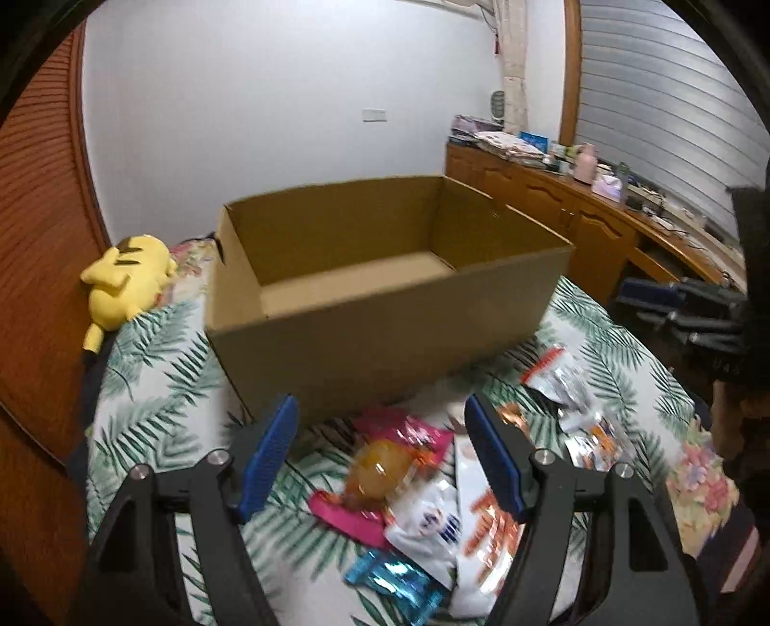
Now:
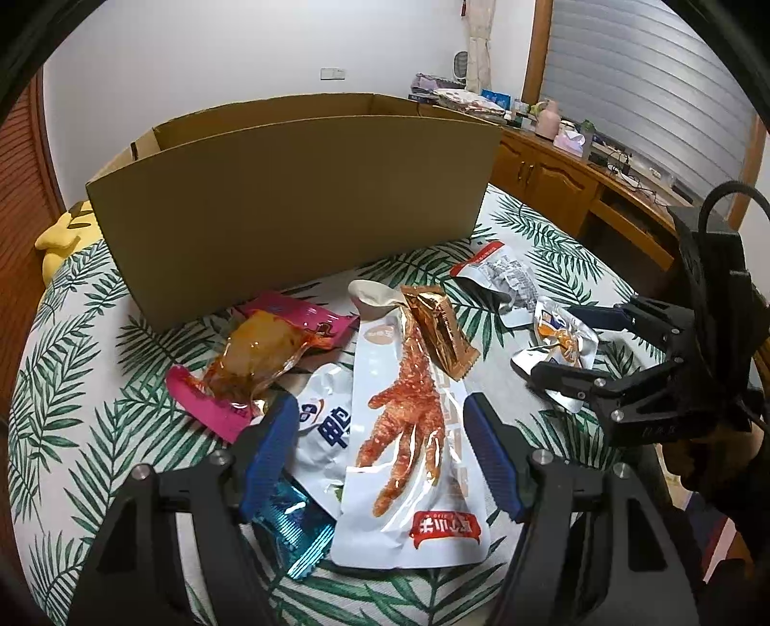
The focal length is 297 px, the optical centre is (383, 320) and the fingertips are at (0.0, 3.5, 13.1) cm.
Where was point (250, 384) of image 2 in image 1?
[384, 504]
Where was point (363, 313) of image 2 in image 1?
[457, 429]
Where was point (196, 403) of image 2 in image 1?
[333, 514]
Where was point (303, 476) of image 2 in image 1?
[423, 562]
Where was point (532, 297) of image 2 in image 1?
[585, 402]
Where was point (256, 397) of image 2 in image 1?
[387, 509]
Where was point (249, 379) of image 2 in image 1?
[383, 501]
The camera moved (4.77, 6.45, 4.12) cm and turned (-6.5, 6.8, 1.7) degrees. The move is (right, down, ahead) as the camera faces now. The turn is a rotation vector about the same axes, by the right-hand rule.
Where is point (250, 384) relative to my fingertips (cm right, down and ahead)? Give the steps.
Same point in image 1: (384, 504)
Lens distortion: too large to triangulate
Estimated depth ≈ 13.3 cm
Right of the camera ≈ -6.5 cm
Down from the camera ≈ 3.1 cm
From the fingertips = (right, down, depth) - fingertips = (-6.5, 3.1, 13.3) - (0.0, 3.5, 13.1) = (-6.5, -0.4, 0.2) cm
Would closing now pinch that exact spot? no
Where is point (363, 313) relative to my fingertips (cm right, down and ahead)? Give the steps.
Same point in image 1: (457, 429)
Lens distortion: too large to triangulate
Estimated depth ≈ 18.8 cm
Right of the camera = (x - centre x) × depth / focal length = (363 - 383) × 18.8 / 297 = -1.3 cm
Down from the camera = (y - centre y) × depth / focal length = (313 - 320) × 18.8 / 297 = -0.4 cm
From the fingertips = (right, down, depth) - fingertips = (-1.3, -0.4, 18.8) - (0.0, 3.5, 13.1) = (-1.3, -3.9, 5.7) cm
Would closing now pinch that exact spot? no
